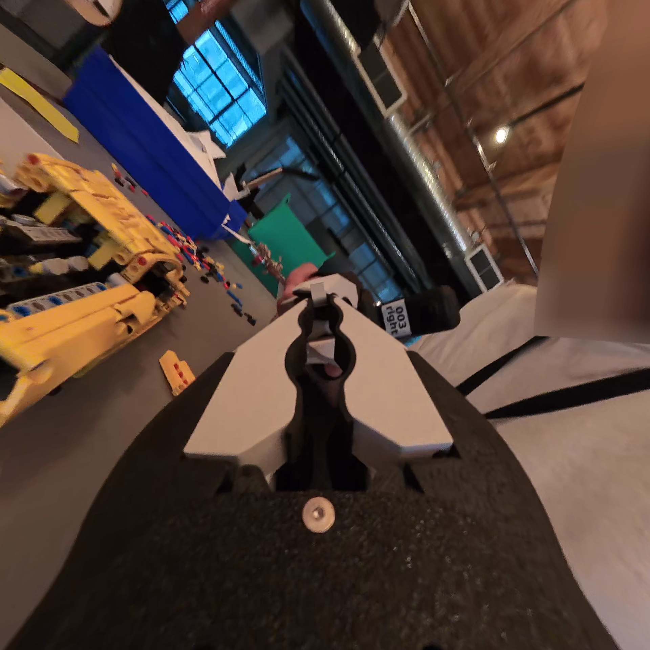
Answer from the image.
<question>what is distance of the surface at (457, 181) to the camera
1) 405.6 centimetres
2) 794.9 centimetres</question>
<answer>1)</answer>
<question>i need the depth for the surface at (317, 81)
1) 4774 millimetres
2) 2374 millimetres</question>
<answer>1)</answer>
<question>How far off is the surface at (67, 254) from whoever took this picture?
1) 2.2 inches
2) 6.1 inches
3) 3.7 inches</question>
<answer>2)</answer>
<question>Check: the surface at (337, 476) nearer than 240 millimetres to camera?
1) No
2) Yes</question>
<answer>1)</answer>
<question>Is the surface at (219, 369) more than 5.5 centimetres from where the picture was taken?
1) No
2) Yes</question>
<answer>2)</answer>
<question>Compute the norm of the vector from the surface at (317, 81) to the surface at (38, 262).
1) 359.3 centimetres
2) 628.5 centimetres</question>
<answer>2)</answer>
